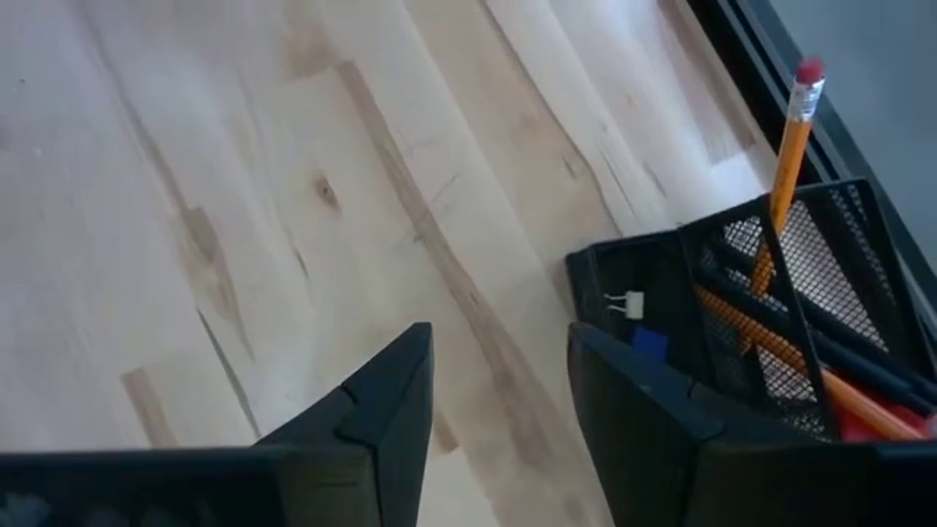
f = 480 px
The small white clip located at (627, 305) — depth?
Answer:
0.274 m
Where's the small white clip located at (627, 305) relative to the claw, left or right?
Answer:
right
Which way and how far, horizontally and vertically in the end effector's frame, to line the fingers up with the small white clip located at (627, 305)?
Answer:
0.082 m to the right / 0.064 m down
